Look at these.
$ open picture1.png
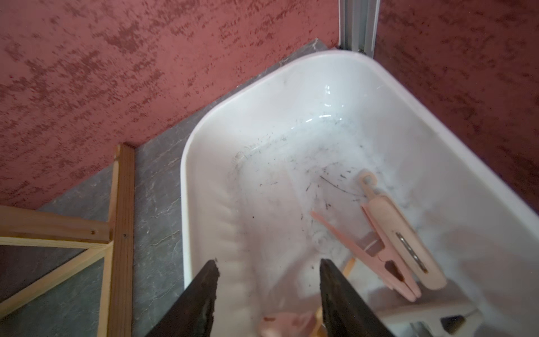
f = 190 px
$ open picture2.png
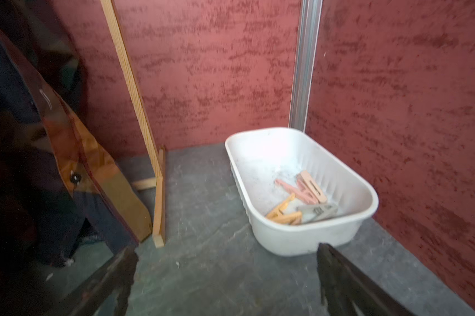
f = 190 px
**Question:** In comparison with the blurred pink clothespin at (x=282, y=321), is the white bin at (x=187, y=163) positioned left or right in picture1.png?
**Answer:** left

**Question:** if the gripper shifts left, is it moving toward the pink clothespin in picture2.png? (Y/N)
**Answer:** N

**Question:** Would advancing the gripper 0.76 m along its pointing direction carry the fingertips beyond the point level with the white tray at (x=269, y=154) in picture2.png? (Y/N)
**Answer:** Y

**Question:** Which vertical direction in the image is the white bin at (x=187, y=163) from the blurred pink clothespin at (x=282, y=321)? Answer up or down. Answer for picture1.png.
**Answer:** up

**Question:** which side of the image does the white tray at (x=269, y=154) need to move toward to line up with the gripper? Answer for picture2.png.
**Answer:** left

